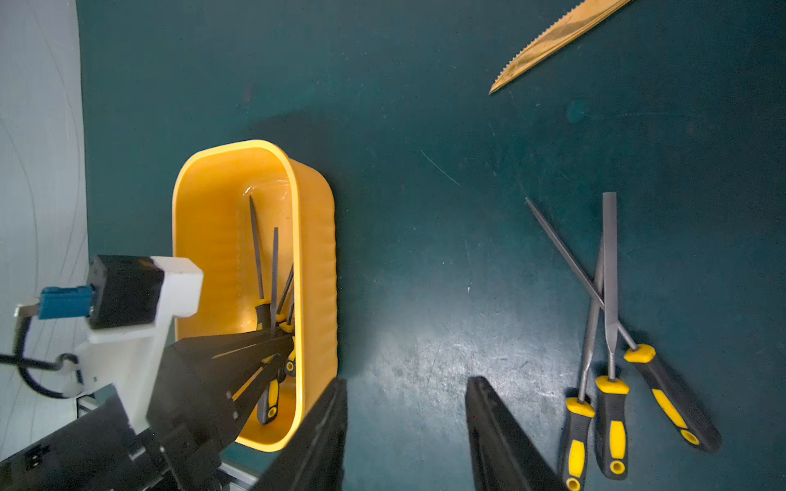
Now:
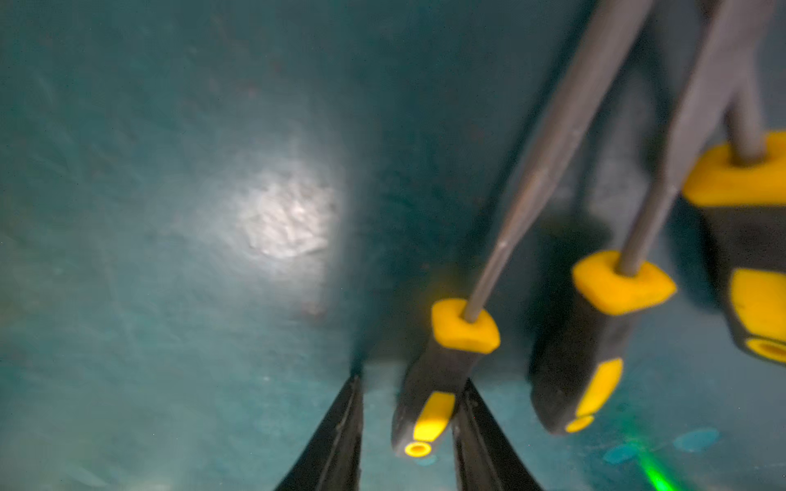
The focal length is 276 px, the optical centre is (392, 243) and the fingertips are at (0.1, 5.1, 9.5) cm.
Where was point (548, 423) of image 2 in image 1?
[601, 464]
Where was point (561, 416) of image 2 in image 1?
[605, 458]
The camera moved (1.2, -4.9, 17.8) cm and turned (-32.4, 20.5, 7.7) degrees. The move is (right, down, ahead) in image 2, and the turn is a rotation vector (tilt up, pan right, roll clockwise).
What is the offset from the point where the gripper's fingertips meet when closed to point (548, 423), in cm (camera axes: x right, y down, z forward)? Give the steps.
In image 1: (601, 464)
Lens distortion: small
Without the rotation = (601, 464) rotated by (32.4, -20.5, -7.7) degrees = (460, 244)
Shift in y = 244 - 423 = -179 px
Pixels from centre = 244 - 243 = 1 px
Depth = (focal length · move down - pixels from centre · move ahead) / shift = (276 · (-4.9) - 1 · 17.8) / (-179) = (-1352.4 - 17.8) / (-179) = -1370.2 / (-179) = 7.7 cm
Right of the camera ≈ 4.3 cm
Down from the camera ≈ 4.7 cm
From the fingertips = (right, down, depth) - fingertips = (4.3, 4.7, 7.7) - (0.1, 5.1, 9.5) = (4.2, -0.4, -1.8) cm
Between the fingers? maybe
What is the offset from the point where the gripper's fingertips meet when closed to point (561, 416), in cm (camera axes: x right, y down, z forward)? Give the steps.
In image 1: (605, 458)
Lens distortion: small
Without the rotation = (605, 458) rotated by (32.4, -20.5, -7.7) degrees = (463, 240)
Shift in y = 240 - 416 = -176 px
Pixels from centre = 240 - 243 = -3 px
Depth = (focal length · move down - pixels from centre · move ahead) / shift = (276 · (-4.9) - (-3) · 17.8) / (-176) = (-1352.4 - (-53.4)) / (-176) = -1299 / (-176) = 7.4 cm
Right of the camera ≈ 4.5 cm
Down from the camera ≈ 4.3 cm
From the fingertips = (right, down, depth) - fingertips = (4.5, 4.3, 7.4) - (0.1, 5.1, 9.5) = (4.4, -0.8, -2.1) cm
Between the fingers? maybe
